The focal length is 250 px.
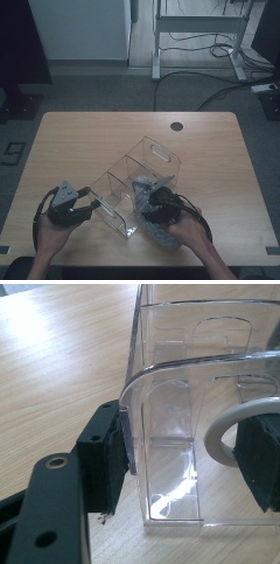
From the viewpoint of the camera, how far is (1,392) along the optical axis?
11.19 inches

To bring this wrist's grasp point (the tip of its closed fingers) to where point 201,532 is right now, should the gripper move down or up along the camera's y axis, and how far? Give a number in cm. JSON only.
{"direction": "down", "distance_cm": 8.3}

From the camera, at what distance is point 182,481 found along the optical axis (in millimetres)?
204

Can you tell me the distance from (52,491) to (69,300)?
0.417 m

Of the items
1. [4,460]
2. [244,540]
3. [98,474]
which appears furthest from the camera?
[4,460]

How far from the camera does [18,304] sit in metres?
0.412

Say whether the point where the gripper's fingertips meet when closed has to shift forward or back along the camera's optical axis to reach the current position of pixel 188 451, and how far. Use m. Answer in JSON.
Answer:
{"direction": "forward", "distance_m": 0.114}

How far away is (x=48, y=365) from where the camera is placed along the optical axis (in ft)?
1.022

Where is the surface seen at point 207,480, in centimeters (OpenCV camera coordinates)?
(5.5, 4.6, 20.3)

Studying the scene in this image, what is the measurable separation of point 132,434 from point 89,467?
0.022 m

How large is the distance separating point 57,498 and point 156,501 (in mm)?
141

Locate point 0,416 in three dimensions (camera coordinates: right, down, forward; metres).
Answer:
(-0.135, -0.007, 0.262)

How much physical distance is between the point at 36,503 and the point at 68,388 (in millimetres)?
234

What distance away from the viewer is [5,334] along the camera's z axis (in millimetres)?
357

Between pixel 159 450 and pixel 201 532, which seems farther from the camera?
pixel 159 450

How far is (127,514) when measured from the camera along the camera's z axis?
0.627ft

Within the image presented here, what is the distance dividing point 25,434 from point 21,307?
25.6 centimetres

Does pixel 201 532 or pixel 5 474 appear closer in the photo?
pixel 201 532

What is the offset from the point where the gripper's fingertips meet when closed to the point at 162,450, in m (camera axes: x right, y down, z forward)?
(0.004, 0.028, 0.117)

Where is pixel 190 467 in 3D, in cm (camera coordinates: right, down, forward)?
(4.3, 3.7, 21.1)

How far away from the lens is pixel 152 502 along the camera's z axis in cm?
19.5

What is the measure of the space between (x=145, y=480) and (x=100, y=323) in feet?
0.851

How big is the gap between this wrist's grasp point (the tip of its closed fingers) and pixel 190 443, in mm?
124

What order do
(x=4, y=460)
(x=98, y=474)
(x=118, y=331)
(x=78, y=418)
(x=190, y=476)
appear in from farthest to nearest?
1. (x=118, y=331)
2. (x=78, y=418)
3. (x=4, y=460)
4. (x=190, y=476)
5. (x=98, y=474)

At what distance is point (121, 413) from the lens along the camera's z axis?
9.3 centimetres

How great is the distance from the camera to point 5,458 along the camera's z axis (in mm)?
230

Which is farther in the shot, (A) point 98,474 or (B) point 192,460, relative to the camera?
(B) point 192,460
